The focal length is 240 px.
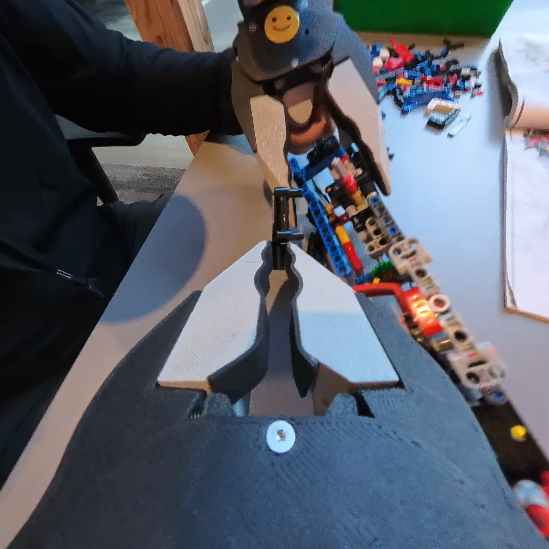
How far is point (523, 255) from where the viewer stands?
8.50 inches

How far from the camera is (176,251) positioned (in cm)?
27.0

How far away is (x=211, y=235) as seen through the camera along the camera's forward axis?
0.274 metres

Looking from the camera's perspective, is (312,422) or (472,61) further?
(472,61)

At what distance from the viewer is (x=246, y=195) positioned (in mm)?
297

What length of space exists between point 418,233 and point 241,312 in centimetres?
22.9

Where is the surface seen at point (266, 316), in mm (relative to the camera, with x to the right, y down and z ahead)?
(-3, 15, 90)

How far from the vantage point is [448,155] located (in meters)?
0.285

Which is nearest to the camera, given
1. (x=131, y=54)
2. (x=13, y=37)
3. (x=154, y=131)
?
(x=13, y=37)

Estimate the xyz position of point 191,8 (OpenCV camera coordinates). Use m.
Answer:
(-0.272, -0.872, 0.781)

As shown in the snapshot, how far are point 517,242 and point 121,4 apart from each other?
501.3 cm

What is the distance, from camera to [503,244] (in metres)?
0.226

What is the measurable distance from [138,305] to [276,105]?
0.219 meters

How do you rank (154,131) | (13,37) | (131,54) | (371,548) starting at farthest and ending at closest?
(154,131), (131,54), (13,37), (371,548)

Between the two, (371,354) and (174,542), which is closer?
(174,542)

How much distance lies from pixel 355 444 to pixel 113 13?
4806mm

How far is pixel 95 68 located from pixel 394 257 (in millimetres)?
397

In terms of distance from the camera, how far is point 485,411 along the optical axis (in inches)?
4.08

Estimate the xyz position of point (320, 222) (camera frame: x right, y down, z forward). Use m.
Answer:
(0.032, -0.036, 0.169)

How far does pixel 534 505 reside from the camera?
0.085 meters

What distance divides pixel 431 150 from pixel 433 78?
156mm

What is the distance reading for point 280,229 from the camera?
0.456 ft

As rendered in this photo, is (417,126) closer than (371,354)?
No
